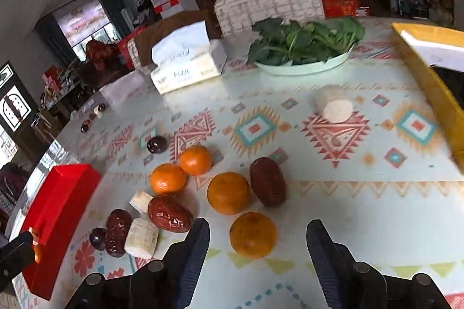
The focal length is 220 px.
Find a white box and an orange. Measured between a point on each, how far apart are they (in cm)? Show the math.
White box: at (176, 73), depth ≈ 38.2 cm
Orange: at (252, 231), depth ≈ 14.2 cm
Offset in the image plane ≈ 26.7 cm
Depth offset = 38.2 − 14.2 = 24.0 cm
Straight-line distance = √(offset in the image plane² + depth offset²) = √(26.7² + 24.0²) = 35.9 cm
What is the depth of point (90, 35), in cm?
388.9
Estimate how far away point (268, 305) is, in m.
0.132
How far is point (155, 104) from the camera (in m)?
0.408
